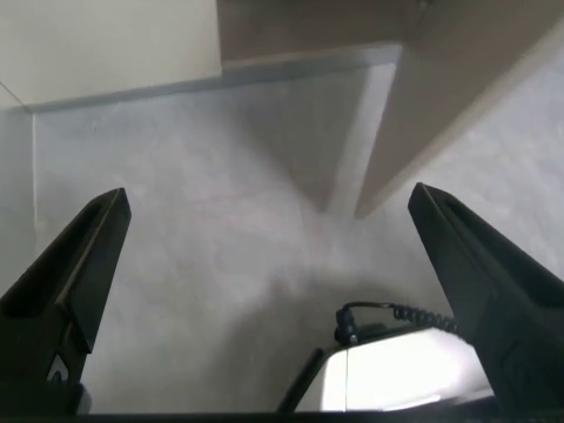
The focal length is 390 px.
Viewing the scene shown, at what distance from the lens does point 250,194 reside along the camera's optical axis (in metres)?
0.821

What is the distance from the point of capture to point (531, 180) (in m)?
0.953

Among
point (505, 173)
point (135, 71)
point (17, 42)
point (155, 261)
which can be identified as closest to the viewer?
point (17, 42)

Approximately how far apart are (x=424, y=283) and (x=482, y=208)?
22.4cm

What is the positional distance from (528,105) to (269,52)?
0.696 meters

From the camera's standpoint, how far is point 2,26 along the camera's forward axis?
51.2 cm

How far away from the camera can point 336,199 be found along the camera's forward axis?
2.767 feet

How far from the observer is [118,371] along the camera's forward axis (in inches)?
28.55

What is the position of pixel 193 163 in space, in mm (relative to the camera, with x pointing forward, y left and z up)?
(820, 196, 104)

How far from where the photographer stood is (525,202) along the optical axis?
3.029 feet

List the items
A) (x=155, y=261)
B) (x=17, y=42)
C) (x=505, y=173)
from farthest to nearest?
(x=505, y=173)
(x=155, y=261)
(x=17, y=42)

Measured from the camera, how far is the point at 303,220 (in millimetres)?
826

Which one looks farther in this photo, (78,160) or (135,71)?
(78,160)

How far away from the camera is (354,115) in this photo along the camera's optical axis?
35.19 inches

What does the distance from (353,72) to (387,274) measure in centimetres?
46.7

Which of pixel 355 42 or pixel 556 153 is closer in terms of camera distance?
pixel 355 42

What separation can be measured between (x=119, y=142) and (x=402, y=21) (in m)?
0.636

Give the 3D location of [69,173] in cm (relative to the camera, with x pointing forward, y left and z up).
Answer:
(77.6, 45.8, 8.3)

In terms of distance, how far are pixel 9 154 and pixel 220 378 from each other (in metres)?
0.608

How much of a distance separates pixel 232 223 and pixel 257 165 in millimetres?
143

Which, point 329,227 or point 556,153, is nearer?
point 329,227

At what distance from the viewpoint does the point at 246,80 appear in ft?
2.773

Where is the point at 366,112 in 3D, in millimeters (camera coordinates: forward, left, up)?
(900, -188, 228)
